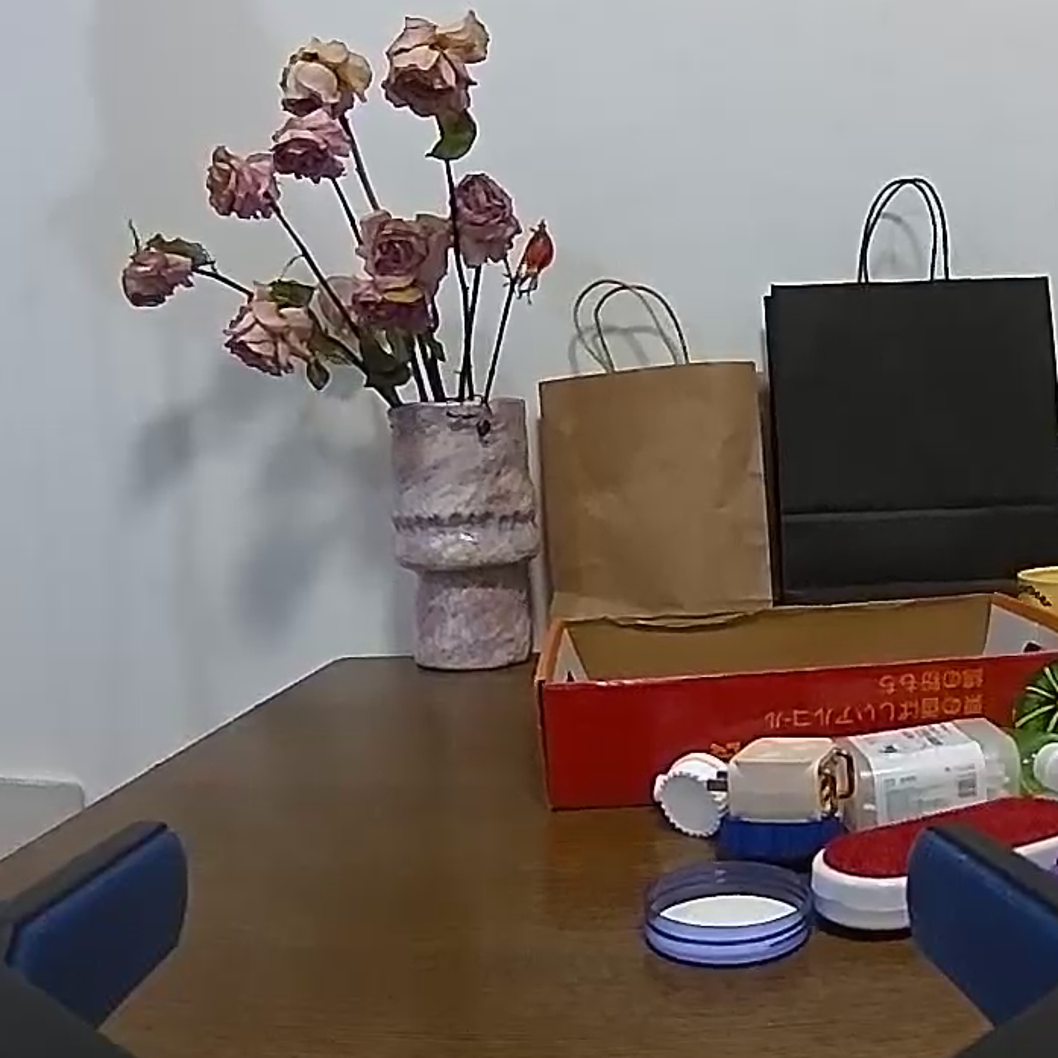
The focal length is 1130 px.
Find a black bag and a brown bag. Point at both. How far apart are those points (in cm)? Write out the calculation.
Black bag: pixel (914, 406), depth ≈ 91.6 cm
Brown bag: pixel (651, 460), depth ≈ 100.4 cm
Gap in the image plane ≈ 22.1 cm
Depth gap = 100.4 - 91.6 = 8.8 cm
Distance = sqrt(gap in the image plane^2 + depth gap^2) = sqrt(22.1^2 + 8.8^2) = 23.8 cm
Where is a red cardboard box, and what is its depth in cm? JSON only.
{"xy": [627, 692], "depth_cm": 58.6}
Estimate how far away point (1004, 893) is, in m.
0.11
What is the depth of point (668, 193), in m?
1.04
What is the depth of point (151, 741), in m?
1.19
